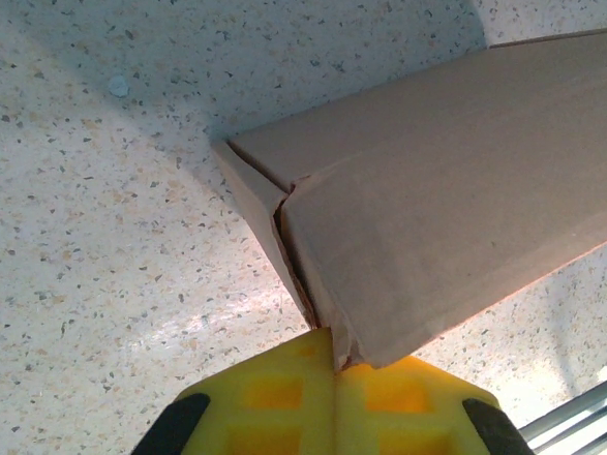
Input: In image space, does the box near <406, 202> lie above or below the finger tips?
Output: Above.
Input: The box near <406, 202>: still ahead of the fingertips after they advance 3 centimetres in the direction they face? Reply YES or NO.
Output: NO.
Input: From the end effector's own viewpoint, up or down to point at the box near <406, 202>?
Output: up
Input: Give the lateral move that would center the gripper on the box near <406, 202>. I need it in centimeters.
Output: 1.5 right
